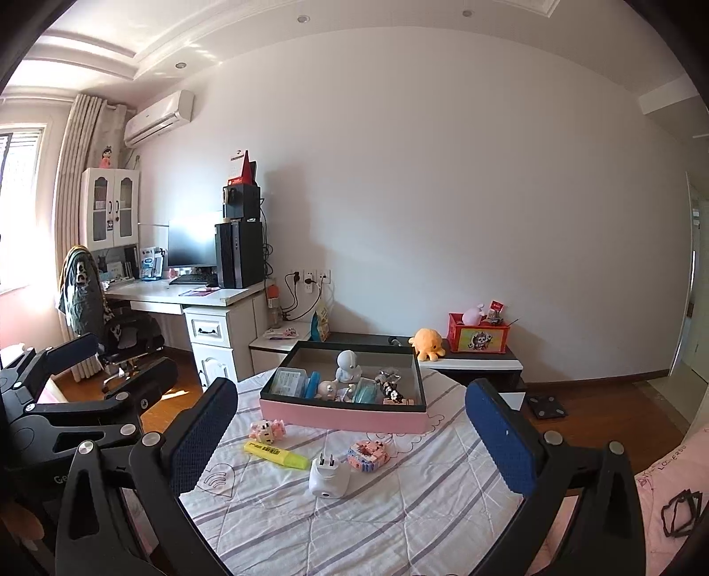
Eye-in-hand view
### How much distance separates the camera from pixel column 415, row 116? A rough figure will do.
It's roughly 1.3 m from the lens.

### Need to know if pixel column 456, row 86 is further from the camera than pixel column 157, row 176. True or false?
False

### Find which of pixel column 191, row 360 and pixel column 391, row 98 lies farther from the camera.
Pixel column 191, row 360 is further.

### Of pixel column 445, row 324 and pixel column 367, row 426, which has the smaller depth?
The closer one is pixel column 367, row 426.

